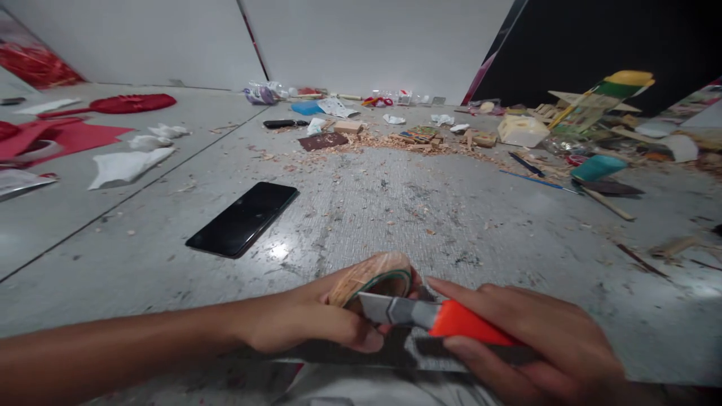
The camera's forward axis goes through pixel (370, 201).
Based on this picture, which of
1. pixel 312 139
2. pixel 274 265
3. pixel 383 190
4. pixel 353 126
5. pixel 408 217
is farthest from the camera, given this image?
pixel 353 126

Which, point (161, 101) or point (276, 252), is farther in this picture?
point (161, 101)

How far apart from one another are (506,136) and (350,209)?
0.557 meters

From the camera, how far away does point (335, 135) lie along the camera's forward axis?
1.675ft

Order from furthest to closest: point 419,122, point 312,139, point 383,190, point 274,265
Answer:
1. point 419,122
2. point 312,139
3. point 383,190
4. point 274,265

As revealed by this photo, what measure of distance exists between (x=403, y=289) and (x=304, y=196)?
9.80 inches

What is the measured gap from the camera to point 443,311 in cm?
12.5

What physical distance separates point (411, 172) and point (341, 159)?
166mm

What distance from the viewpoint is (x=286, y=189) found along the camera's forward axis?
12.64 inches

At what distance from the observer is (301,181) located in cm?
35.9

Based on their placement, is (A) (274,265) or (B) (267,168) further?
(B) (267,168)

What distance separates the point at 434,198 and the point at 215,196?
390 mm

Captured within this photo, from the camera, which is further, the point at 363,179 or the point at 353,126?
the point at 353,126

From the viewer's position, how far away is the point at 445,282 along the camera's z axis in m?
0.139

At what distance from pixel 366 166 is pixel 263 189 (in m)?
0.214

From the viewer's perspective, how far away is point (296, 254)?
246mm

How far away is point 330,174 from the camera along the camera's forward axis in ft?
1.251

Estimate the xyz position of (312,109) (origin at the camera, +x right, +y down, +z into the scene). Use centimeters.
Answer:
(-20.7, -43.6, 65.3)

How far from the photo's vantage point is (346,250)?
0.254m

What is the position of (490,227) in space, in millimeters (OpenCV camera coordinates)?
(199, 59, 301)

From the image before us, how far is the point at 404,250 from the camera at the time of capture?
25.9 centimetres

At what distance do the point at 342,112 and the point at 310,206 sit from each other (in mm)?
544

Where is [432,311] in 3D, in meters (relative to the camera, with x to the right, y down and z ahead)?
(0.042, 0.100, 0.124)
